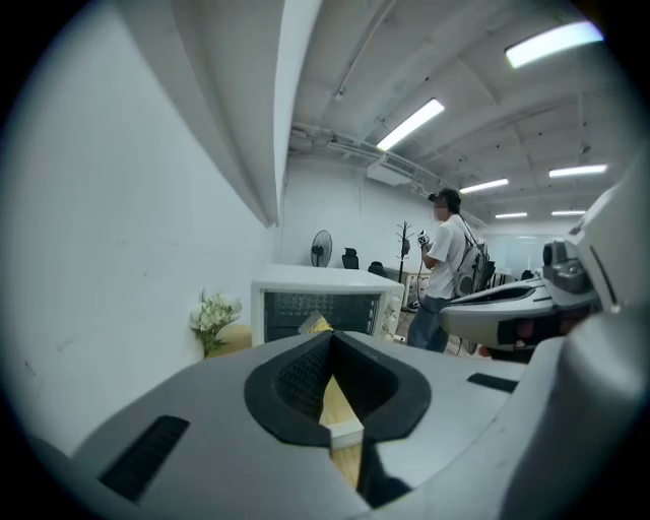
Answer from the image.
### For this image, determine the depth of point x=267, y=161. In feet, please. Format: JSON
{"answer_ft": 2.0}

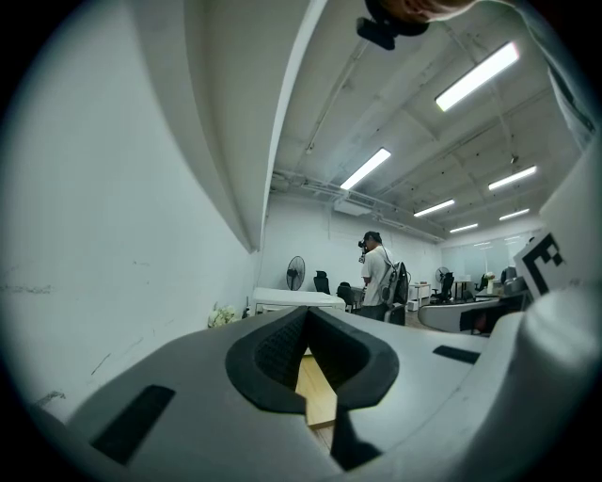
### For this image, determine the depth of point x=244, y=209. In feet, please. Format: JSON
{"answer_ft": 2.8}

